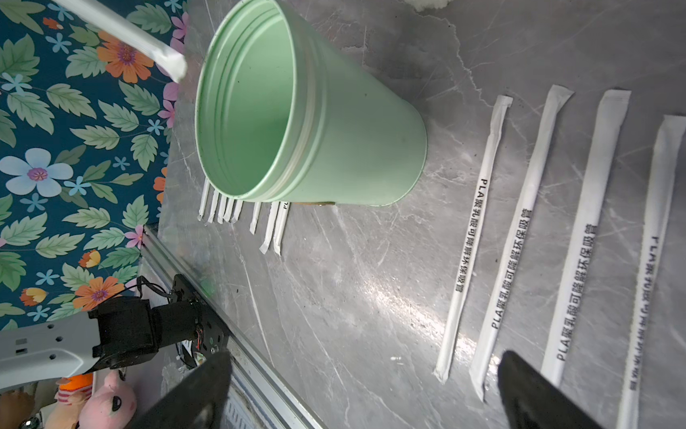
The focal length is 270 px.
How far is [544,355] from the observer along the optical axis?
0.19m

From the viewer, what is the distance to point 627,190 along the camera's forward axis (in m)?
0.16

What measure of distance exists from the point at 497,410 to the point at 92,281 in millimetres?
854

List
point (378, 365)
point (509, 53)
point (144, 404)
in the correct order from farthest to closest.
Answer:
point (144, 404) > point (378, 365) > point (509, 53)

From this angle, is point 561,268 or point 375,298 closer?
point 561,268

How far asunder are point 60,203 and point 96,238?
9.7 centimetres

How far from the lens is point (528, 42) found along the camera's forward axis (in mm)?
198

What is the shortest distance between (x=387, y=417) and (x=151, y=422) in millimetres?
261

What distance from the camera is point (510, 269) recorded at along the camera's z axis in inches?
7.89

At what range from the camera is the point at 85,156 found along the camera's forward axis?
58.8 centimetres

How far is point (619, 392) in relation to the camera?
166 millimetres

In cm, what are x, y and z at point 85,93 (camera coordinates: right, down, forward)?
(-50.3, -22.1, 55.4)

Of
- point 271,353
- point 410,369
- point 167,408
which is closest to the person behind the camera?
point 167,408

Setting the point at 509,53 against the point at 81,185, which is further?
the point at 81,185

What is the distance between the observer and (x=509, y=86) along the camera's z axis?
206mm

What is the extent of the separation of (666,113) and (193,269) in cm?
63.5

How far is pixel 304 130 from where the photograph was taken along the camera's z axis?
13.5 cm

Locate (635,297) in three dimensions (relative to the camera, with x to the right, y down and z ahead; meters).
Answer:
(0.182, 0.048, 0.160)

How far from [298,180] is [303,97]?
1.62 inches

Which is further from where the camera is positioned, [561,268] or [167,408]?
[561,268]

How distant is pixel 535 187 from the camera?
7.54 inches

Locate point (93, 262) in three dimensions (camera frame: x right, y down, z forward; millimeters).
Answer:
(-582, 105, 665)

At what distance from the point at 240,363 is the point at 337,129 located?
0.41m
